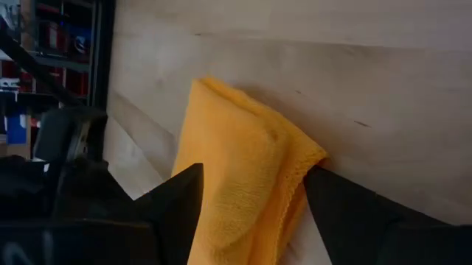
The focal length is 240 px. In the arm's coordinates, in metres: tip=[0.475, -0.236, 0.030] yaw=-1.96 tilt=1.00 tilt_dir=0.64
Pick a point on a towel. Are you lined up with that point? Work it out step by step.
Towel: pixel (240, 177)
Going straight down, the gripper lands at: (261, 176)
Gap right in the image ~ -0.013 m
Gap up in the image ~ -0.001 m
Image right, in the arm's axes = (cos(yaw), sin(yaw)) = (cos(-1.96), sin(-1.96)) = (-0.379, -0.925)
Image up, in the arm's axes = (-sin(yaw), cos(yaw)) = (0.925, -0.379)
Move = gap right * image right + gap up * image up = -0.013 * (-0.379, -0.925) + (-0.001) * (0.925, -0.379) = (0.004, 0.012) m
Target = tip + move = (0.475, -0.236) + (0.004, 0.012) = (0.479, -0.224) m
Distance to move = sqrt(0.004**2 + 0.012**2) = 0.013 m
Lined up (within 0.02 m)? 0.013 < 0.02, so yes
